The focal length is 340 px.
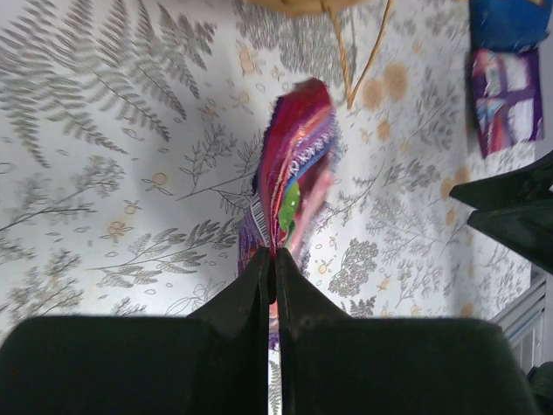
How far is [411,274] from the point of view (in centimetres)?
40.4

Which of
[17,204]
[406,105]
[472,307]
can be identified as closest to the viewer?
[17,204]

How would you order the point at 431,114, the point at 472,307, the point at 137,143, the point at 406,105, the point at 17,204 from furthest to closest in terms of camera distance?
the point at 472,307 > the point at 431,114 > the point at 406,105 > the point at 137,143 > the point at 17,204

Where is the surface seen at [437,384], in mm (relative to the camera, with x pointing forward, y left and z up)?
(30, -15, -16)

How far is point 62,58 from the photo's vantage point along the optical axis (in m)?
0.192

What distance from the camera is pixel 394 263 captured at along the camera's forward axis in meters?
0.382

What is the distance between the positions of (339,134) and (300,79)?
63mm

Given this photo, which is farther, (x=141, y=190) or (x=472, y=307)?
(x=472, y=307)

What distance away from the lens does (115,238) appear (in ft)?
0.709

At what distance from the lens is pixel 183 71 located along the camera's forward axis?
23.1cm

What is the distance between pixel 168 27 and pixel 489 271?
551 millimetres

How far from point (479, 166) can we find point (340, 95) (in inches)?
11.14

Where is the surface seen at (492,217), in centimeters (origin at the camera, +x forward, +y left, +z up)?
(26.5, -17.1, -0.8)

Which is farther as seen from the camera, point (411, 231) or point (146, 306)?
point (411, 231)

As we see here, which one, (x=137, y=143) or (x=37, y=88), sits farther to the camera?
(x=137, y=143)

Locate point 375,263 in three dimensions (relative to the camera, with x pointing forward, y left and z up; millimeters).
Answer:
(363, -106, -60)

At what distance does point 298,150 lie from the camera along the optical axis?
150 millimetres

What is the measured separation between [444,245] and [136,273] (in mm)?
380

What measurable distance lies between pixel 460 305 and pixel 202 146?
0.437m

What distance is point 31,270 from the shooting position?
0.631 ft

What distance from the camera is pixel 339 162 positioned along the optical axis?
1.050 ft

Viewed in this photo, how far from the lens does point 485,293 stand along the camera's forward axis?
1.717 feet

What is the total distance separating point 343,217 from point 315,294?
0.244 m
